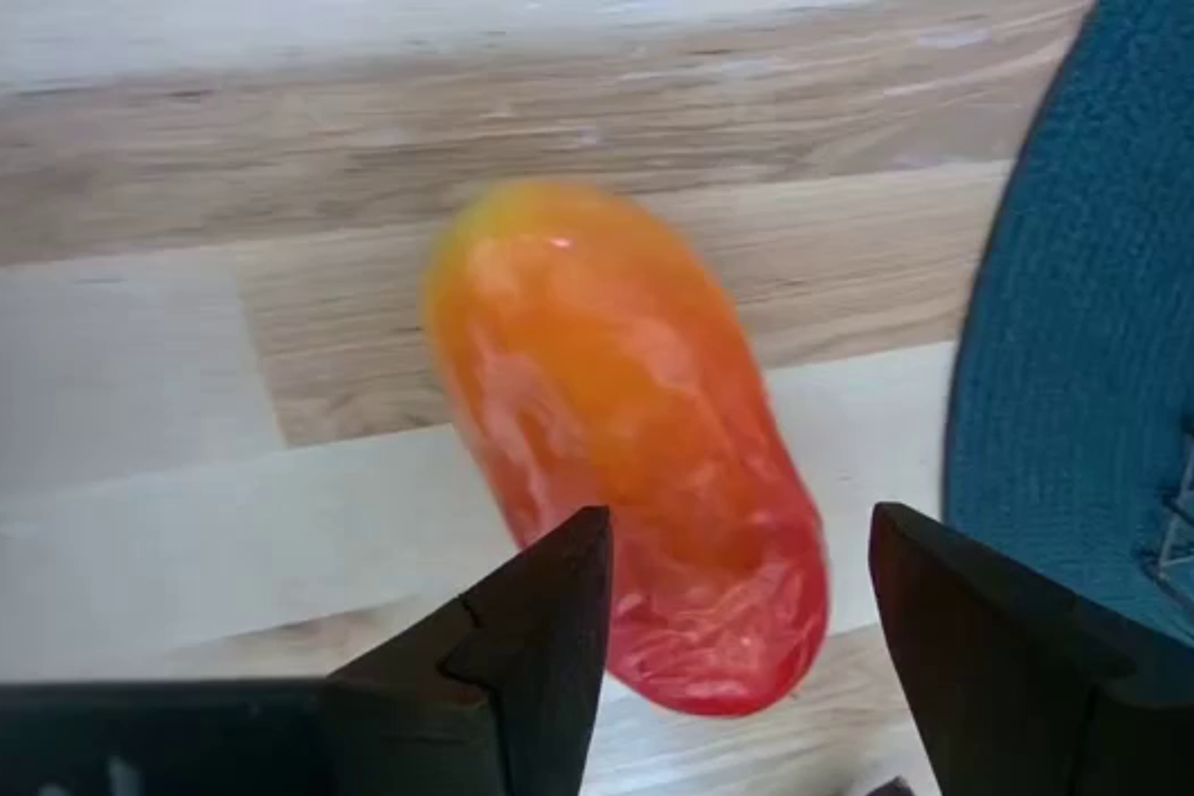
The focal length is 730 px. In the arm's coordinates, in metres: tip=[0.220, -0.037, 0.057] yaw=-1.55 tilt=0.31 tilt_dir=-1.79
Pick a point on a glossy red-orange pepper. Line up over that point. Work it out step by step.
Glossy red-orange pepper: pixel (581, 324)
Spot straight below the gripper: (697, 474)
Error right in the image ≈ -0.016 m
Error up in the image ≈ 0.025 m
Image right, in the arm's axes = (cos(yaw), sin(yaw)) = (cos(-1.55), sin(-1.55)) = (0.021, -1.000)
Image up, in the arm's axes = (-sin(yaw), cos(yaw)) = (1.000, 0.021)
Move = error right × image right + error up × image up = -0.016 × (0.021, -1.000) + 0.025 × (1.000, 0.021) = (0.025, 0.017) m
New position = tip + move = (0.220, -0.037) + (0.025, 0.017) = (0.245, -0.020) m
Distance to move = √(0.025² + 0.017²) = 0.030 m
Lined up to begin with (within 0.02 m)? 0.030 ≥ 0.02, so no
